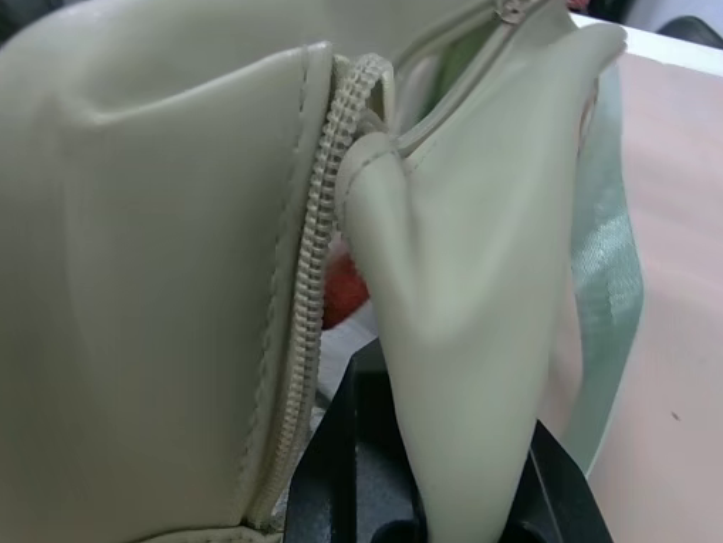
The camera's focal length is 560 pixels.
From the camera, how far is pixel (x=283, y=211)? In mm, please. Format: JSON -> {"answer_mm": 73}
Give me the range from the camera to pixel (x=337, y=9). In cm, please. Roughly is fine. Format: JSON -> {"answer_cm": 11}
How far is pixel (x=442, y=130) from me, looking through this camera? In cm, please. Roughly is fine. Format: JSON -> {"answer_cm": 9}
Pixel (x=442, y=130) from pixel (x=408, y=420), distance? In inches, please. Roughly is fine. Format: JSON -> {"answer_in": 2}
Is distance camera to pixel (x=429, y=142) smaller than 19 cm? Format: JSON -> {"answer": true}
